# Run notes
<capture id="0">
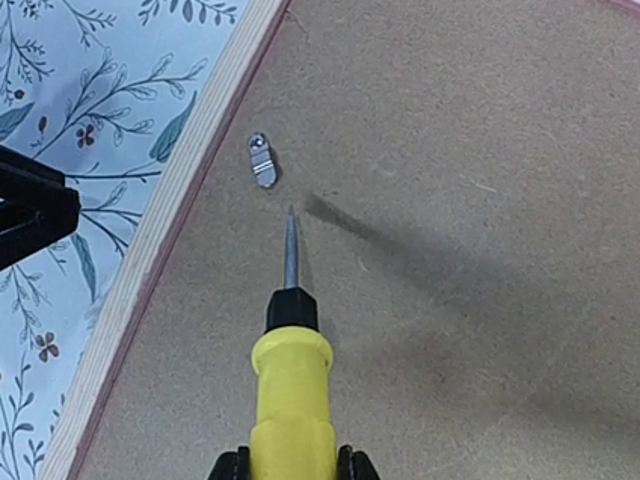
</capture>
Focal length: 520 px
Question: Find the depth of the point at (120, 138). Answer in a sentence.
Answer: The z-distance from the camera to the point at (120, 138) is 223 mm.

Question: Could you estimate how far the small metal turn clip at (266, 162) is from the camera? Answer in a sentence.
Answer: From the lens, the small metal turn clip at (266, 162) is about 189 mm away.

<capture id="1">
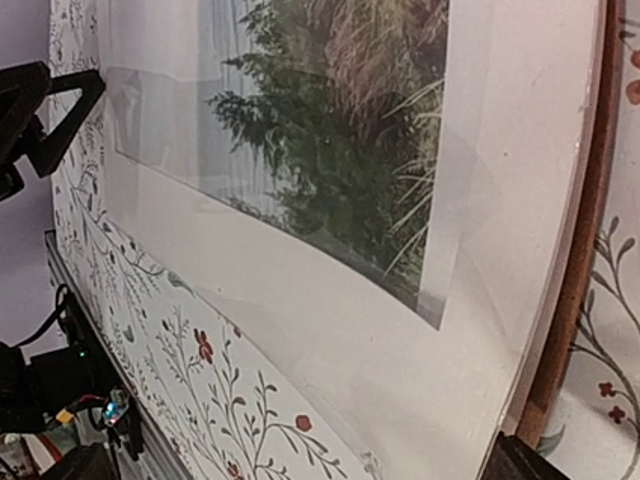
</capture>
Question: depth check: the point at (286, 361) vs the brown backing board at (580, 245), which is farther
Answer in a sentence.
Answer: Seen from the camera, of the point at (286, 361) and the brown backing board at (580, 245) the further one is the point at (286, 361).

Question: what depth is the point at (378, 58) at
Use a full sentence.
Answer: The distance between the camera and the point at (378, 58) comes out to 127 mm.

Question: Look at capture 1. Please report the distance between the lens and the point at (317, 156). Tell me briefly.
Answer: The scene depth at the point at (317, 156) is 154 mm.

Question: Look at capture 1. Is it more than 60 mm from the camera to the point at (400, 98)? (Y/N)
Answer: Y

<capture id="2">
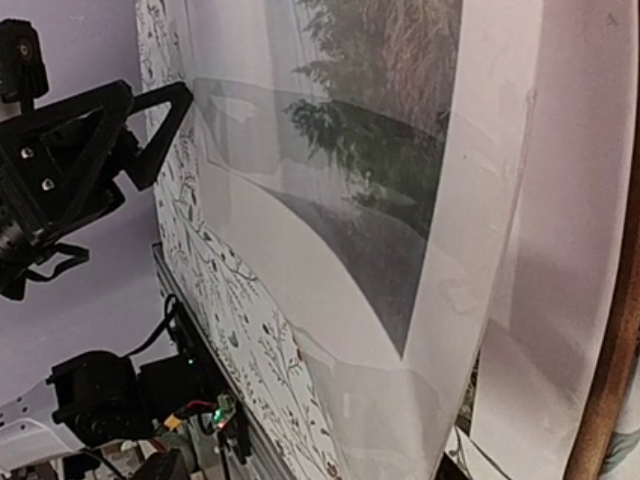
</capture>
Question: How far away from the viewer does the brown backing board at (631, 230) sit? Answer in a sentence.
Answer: The camera sees the brown backing board at (631, 230) at a depth of 88 mm.

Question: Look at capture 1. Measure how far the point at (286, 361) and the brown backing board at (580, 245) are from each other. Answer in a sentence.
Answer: Going straight from the point at (286, 361) to the brown backing board at (580, 245) covers 126 mm.

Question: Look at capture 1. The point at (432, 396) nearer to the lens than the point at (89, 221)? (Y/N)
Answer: Y

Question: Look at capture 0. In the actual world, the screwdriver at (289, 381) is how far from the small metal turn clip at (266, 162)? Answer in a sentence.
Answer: Measured in 3D, the distance from the screwdriver at (289, 381) to the small metal turn clip at (266, 162) is 104 mm.

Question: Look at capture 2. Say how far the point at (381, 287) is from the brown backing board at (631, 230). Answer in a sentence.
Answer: The real-world distance between the point at (381, 287) and the brown backing board at (631, 230) is approximately 97 mm.

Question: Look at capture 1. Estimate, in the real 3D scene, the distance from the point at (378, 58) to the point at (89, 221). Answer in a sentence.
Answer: In the real scene, the point at (378, 58) and the point at (89, 221) are separated by 339 mm, point to point.

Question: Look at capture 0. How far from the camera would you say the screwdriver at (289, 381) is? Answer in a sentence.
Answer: The range from the camera to the screwdriver at (289, 381) is 103 mm.

